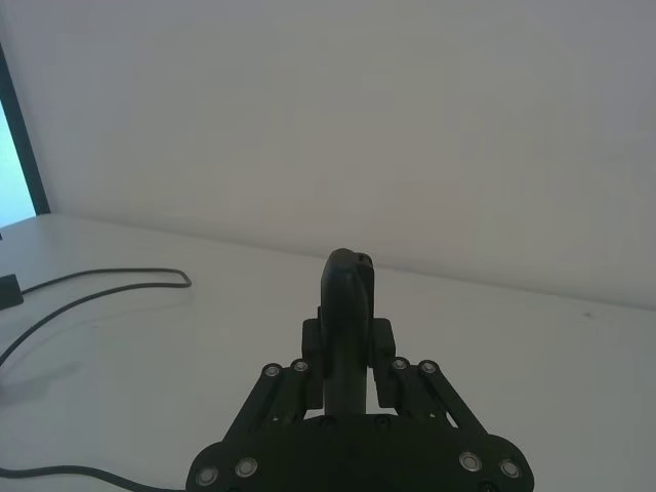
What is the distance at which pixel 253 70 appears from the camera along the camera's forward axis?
21.76 inches

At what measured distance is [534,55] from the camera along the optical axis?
45.1 cm

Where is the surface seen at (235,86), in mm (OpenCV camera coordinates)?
(-135, -227, 571)

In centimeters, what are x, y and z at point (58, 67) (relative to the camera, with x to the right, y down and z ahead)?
(-43.8, -28.9, 64.4)

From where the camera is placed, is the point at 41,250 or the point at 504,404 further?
the point at 41,250

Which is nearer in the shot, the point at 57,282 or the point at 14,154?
the point at 57,282

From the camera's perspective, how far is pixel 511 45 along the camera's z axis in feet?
1.49

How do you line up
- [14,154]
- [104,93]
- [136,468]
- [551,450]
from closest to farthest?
[136,468]
[551,450]
[104,93]
[14,154]

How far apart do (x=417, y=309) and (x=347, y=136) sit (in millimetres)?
250

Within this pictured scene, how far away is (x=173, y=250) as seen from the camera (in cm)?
62.2

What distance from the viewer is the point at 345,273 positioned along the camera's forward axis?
14.8cm

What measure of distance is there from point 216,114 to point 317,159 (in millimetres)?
167

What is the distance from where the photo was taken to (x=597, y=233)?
1.677ft

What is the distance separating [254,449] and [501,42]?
1.647 feet

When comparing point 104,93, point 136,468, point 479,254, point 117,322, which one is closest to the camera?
point 136,468

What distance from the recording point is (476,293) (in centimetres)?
52.8

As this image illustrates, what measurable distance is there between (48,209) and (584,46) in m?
0.93

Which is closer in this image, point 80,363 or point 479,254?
point 80,363

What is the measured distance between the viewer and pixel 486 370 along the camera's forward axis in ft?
1.28

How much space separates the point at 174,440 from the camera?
0.995 ft

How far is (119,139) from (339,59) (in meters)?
0.40

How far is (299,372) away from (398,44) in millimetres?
459

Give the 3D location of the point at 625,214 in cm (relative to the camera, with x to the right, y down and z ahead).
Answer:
(36.5, -3.9, 49.2)
